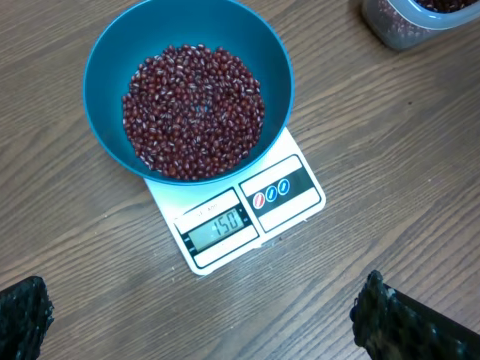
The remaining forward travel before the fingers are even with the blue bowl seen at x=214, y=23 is 26.2 cm.
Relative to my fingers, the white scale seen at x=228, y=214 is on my right.
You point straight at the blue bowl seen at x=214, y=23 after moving 0.6 cm to the right and 7.1 cm up.
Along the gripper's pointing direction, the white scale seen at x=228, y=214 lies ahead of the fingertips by 20.3 cm.
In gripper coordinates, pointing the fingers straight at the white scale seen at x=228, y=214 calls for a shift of 2.0 cm to the right and 9.9 cm down.
